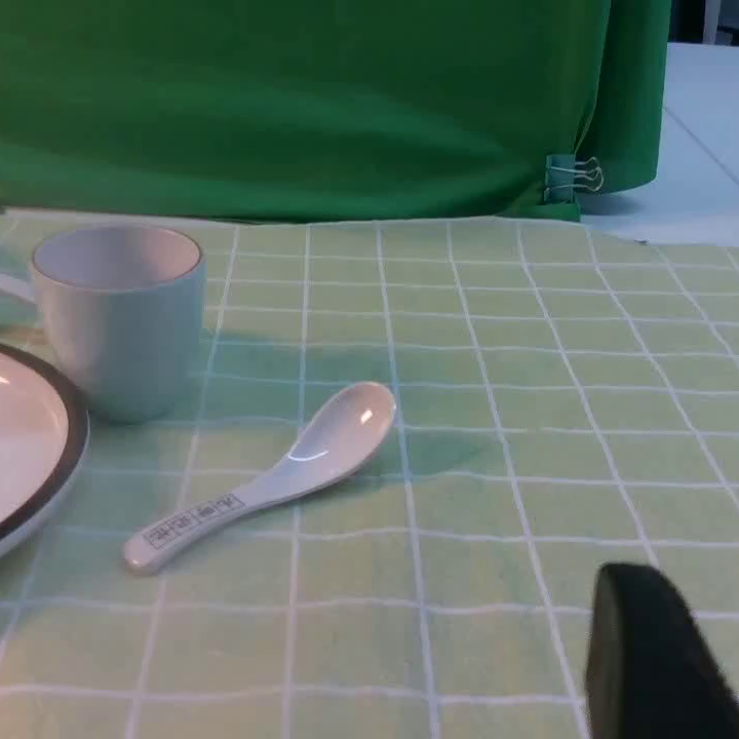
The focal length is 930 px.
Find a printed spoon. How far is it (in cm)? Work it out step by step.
Pixel: (274, 476)
Edge pixels: (147, 572), (395, 398)
Size in the image = sqrt((395 - 147)**2 + (572 - 398)**2) = 303 px
Real size ~ 13.1 cm
Depth = focal length * real size / size in the image = 930 * 13.1 / 303 = 40.2 cm
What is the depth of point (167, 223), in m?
0.634
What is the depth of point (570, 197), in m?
0.668
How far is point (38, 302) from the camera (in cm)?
40.7
